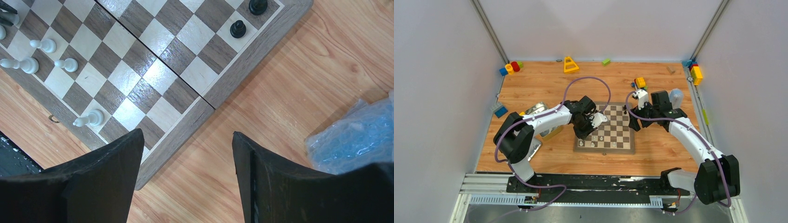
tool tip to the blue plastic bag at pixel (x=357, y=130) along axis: 25 mm
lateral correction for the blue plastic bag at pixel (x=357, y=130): Right
